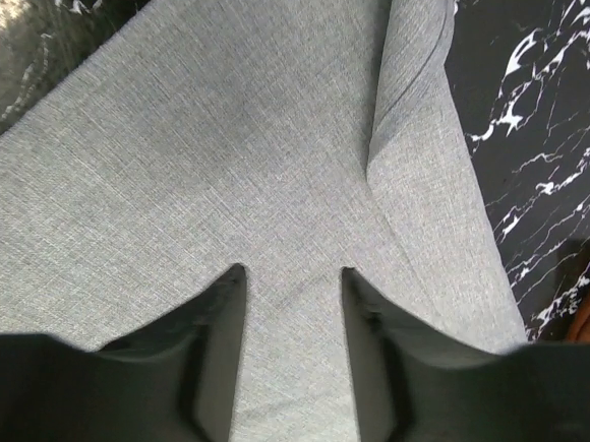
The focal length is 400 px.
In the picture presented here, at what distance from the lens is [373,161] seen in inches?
8.47

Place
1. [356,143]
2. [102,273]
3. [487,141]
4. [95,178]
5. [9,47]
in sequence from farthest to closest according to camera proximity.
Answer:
[487,141] > [356,143] > [102,273] > [95,178] > [9,47]

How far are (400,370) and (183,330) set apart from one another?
0.04 meters

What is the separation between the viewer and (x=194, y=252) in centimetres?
19.7

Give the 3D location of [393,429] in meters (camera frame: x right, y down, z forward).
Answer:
(0.017, 0.036, 0.068)

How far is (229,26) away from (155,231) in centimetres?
9.4

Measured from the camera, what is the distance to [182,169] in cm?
17.5

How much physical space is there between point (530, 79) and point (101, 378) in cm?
27.2

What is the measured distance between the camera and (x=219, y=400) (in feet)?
0.29

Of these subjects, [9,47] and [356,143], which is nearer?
[9,47]

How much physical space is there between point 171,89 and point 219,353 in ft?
0.38

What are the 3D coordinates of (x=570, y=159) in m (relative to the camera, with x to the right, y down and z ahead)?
(0.203, -0.046, 0.286)

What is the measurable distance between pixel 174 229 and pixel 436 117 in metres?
0.15

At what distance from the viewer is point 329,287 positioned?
24.5cm

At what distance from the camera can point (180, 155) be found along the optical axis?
0.17m

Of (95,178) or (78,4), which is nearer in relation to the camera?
(78,4)

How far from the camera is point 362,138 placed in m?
0.21

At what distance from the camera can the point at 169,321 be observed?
3.50 inches

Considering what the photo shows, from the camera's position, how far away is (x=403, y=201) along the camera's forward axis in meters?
0.24

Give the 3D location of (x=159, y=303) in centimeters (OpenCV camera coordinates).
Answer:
(-6.9, 4.2, 20.2)

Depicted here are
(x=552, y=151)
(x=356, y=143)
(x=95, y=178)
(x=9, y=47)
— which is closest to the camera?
(x=9, y=47)

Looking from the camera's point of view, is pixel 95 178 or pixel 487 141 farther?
pixel 487 141

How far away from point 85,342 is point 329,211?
0.14 meters
